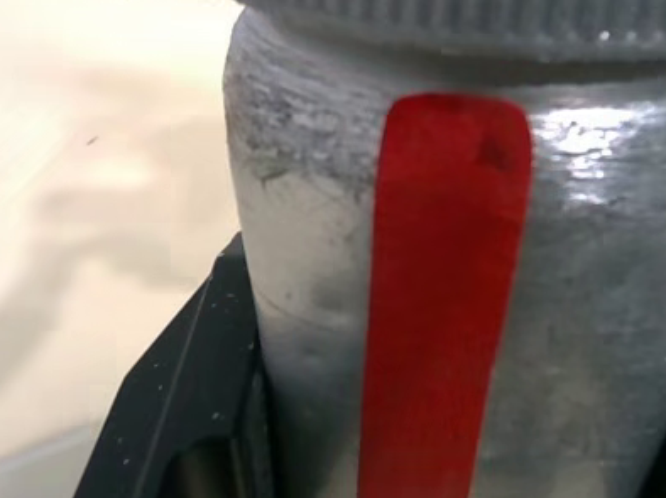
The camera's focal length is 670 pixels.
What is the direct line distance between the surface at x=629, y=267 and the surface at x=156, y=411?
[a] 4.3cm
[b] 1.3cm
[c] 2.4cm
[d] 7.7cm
[a] 4.3cm
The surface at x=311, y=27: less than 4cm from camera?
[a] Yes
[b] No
[b] No
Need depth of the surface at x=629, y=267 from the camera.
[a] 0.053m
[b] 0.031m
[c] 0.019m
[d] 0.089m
[a] 0.053m
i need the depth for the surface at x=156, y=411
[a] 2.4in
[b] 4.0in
[a] 2.4in
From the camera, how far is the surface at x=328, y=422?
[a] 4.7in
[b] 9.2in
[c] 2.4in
[c] 2.4in
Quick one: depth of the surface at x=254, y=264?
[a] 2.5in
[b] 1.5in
[a] 2.5in
